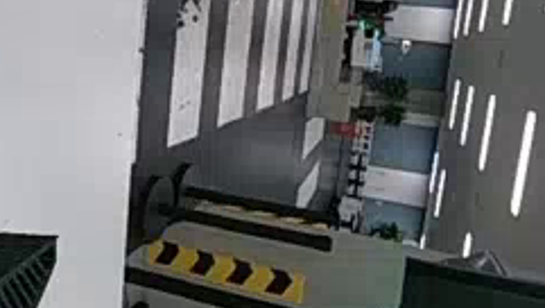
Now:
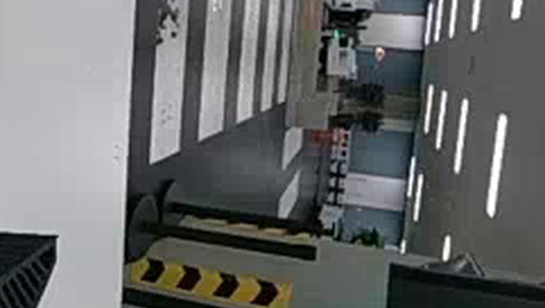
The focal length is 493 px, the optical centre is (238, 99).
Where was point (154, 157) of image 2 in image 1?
[172, 140]
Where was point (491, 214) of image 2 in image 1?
[515, 213]
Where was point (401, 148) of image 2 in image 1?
[424, 143]
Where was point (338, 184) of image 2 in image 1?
[358, 177]
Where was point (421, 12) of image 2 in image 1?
[451, 5]
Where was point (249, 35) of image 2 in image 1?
[273, 22]
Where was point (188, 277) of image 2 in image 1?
[202, 261]
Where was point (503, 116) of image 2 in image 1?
[531, 114]
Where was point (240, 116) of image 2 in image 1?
[261, 104]
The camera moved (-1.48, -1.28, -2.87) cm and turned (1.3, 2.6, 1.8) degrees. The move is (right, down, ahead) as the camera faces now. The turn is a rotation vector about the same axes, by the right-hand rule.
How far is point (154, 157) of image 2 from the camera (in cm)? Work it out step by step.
Same point in image 1: (172, 140)
Lens distortion: small
Without the rotation = (172, 140) rotated by (-1.3, -2.6, -1.8) degrees = (150, 154)
Shift in x = 150 - 154 = -4 px, too small to triangulate
Depth ≈ 260.0 cm
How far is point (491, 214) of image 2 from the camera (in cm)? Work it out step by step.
Same point in image 1: (515, 213)
Lens distortion: small
Without the rotation = (515, 213) rotated by (-1.3, -2.6, -1.8) degrees = (491, 214)
Shift in x = 491 - 491 = 0 px, too small to triangulate
Depth ≈ 590.8 cm
